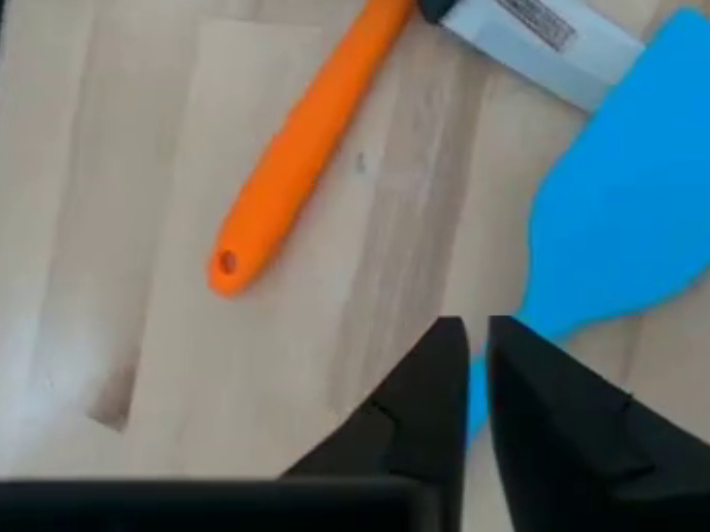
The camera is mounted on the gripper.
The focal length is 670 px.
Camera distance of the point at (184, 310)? 207 mm
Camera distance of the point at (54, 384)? 233 mm
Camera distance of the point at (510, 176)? 159 mm
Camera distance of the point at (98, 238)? 223 mm
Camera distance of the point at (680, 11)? 132 mm
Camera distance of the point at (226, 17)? 200 mm
